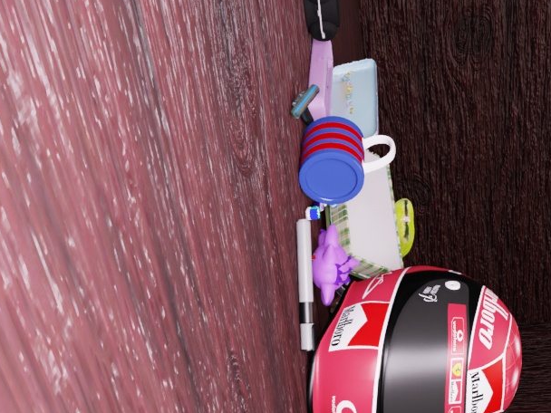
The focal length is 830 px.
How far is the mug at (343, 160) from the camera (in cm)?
97.2
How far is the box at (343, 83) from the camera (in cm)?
117.2
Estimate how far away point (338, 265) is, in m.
0.979
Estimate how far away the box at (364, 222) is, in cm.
119.9
